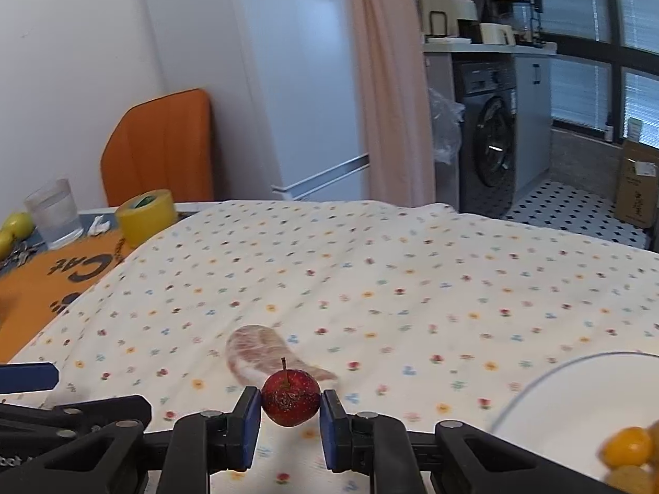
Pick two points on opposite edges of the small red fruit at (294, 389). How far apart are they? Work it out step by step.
Physical size ≈ 2.1 cm
Endpoints: (274, 421), (306, 373)
Apparent size = √((306 − 274)² + (421 − 373)²) = 58 px
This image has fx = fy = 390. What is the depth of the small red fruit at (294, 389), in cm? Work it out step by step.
Depth = focal length × physical size / apparent size = 390 × 2.1 / 58 = 14.1 cm
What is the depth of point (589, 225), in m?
1.583
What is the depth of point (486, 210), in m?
1.619
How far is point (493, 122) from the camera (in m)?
1.398
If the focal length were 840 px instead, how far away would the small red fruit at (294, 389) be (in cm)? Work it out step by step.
Depth = focal length × physical size / apparent size = 840 × 2.1 / 58 = 30.4 cm
